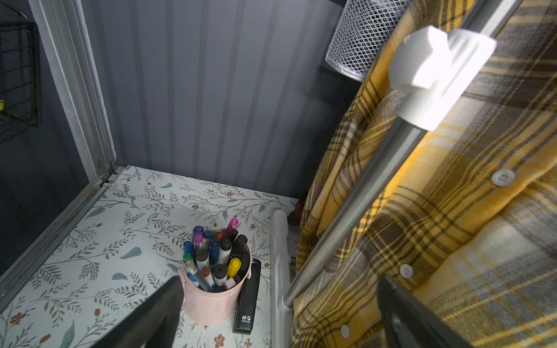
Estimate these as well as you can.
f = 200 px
I need to move sideways to line up with the pink pen cup at (210, 298), and the move is eighty-seven millimetres to the left.
The pink pen cup at (210, 298) lies ahead of the gripper tips, along the gripper axis, by ninety-four millimetres.
Viewed through the wrist-mounted camera, the pink pen cup at (210, 298) is displaced vertically from the gripper's boresight by one hundred sixty millimetres down.
